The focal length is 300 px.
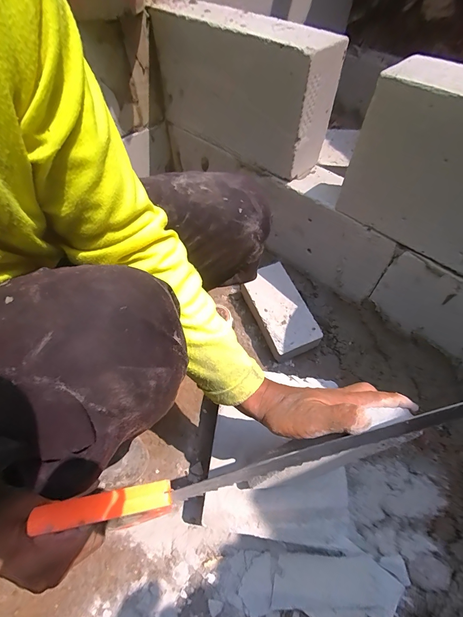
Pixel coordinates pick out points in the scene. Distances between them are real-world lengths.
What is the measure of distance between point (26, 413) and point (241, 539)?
1.424 feet

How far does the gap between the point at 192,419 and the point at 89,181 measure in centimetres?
46.4

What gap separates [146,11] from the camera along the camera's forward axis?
0.576 meters

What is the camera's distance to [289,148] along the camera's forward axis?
0.533 meters

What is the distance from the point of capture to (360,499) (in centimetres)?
50.2

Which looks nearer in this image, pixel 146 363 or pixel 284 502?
pixel 146 363

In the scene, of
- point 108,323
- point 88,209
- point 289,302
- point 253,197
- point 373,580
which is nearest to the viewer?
point 108,323

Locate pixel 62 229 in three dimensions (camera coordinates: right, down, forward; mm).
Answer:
(-141, -66, 249)

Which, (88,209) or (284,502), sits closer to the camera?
(88,209)

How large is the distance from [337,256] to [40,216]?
19.96 inches

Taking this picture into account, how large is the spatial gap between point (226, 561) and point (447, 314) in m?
0.528

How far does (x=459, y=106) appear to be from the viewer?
0.342 metres

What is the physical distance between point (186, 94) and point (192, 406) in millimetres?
649

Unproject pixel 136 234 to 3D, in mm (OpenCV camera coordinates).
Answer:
(-88, -69, 276)

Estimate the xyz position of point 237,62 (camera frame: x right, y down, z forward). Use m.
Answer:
(0.009, -0.417, 0.507)

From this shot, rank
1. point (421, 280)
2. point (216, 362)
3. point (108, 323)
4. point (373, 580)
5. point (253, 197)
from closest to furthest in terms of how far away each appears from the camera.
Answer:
point (108, 323) → point (216, 362) → point (253, 197) → point (373, 580) → point (421, 280)

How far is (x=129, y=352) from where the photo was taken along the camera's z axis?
18.2cm

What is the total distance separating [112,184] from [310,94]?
1.285ft

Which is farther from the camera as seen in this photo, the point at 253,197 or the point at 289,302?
the point at 289,302

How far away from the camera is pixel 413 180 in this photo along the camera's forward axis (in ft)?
1.380

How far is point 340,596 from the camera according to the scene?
0.407 meters

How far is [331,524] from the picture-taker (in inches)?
15.72

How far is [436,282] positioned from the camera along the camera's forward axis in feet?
1.568
